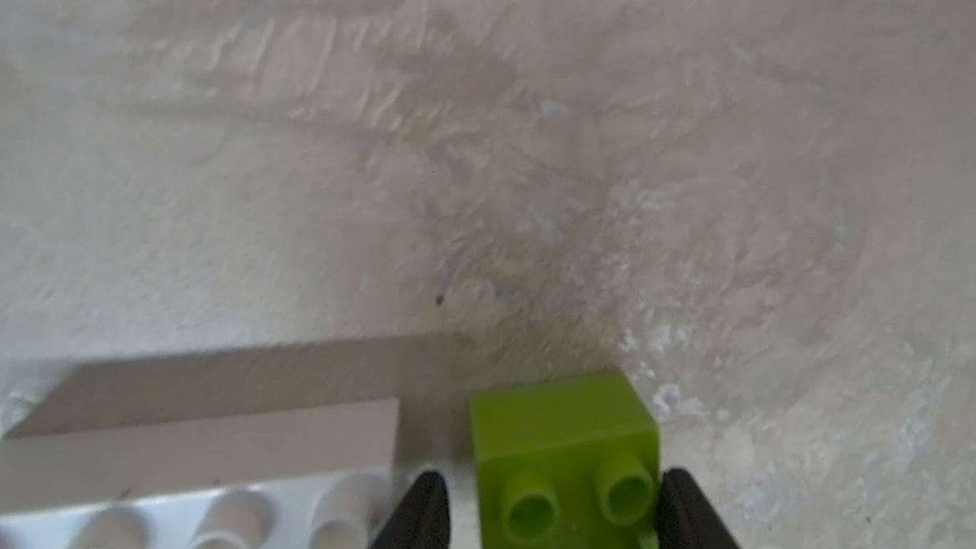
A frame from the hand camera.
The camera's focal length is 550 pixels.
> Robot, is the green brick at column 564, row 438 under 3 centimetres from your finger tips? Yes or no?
yes
